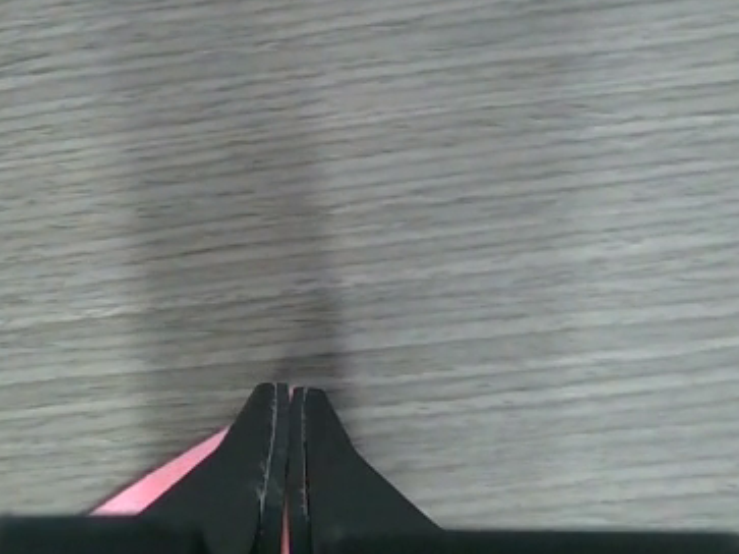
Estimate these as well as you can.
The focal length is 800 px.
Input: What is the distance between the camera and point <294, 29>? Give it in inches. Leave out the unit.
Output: 5.7
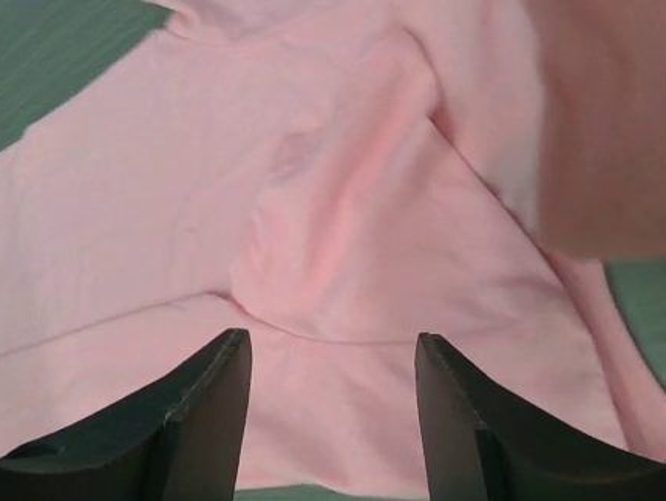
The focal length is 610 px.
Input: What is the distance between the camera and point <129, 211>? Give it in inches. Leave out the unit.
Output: 17.1
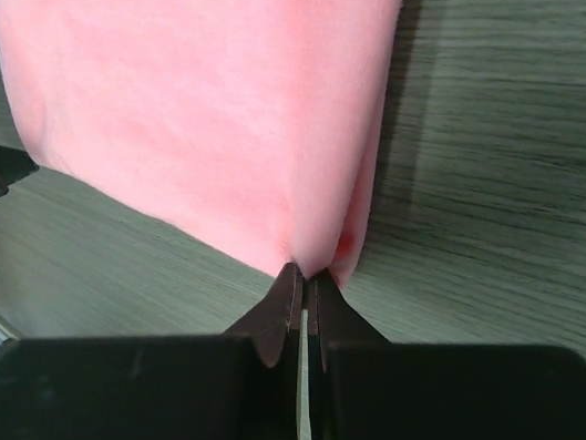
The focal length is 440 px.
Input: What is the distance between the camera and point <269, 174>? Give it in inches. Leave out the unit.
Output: 5.9
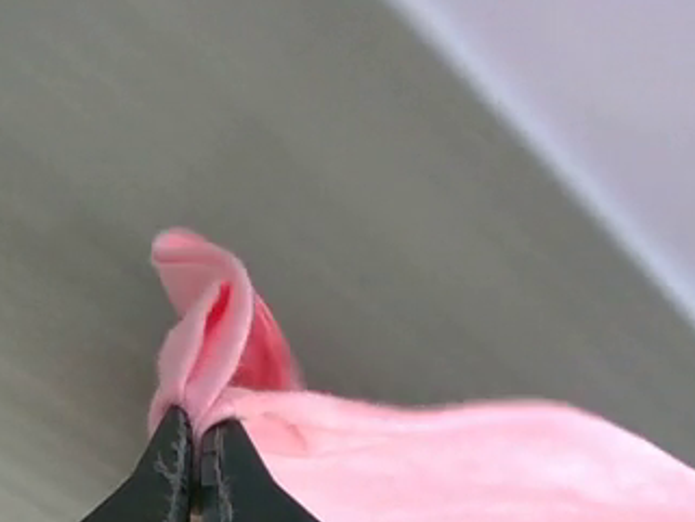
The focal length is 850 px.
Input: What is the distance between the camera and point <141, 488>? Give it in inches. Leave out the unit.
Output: 4.0
